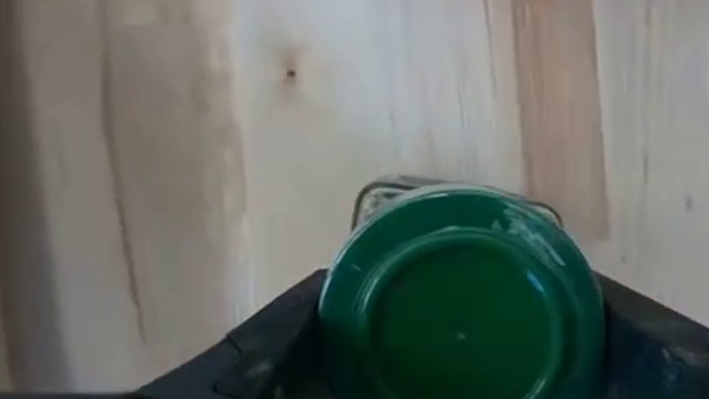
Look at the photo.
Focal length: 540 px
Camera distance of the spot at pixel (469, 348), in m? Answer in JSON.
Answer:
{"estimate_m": 0.077}
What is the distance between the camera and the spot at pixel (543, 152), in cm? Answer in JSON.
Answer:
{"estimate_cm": 19.1}
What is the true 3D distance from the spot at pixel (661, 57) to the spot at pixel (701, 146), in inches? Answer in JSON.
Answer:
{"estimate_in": 1.4}
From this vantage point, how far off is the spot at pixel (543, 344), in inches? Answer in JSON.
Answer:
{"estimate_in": 2.9}
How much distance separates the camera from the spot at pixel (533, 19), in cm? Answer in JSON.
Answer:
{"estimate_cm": 18.8}
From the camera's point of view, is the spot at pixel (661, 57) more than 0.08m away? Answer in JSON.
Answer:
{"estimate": true}
